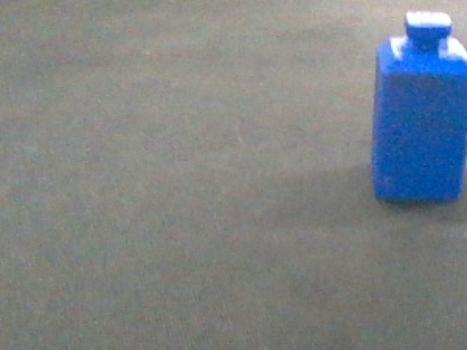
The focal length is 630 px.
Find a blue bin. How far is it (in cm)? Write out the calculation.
Location: (428, 75)
Opposite edges: (418, 201), (430, 12)
Apparent size = √((430 - 418)² + (201 - 12)²) = 189 px
Physical size ≈ 9.4 cm
Distance from the camera = focal length × physical size / apparent size = 630 × 9.4 / 189 = 31.3 cm
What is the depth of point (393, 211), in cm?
32.6
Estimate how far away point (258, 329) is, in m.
0.250
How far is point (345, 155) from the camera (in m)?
0.385
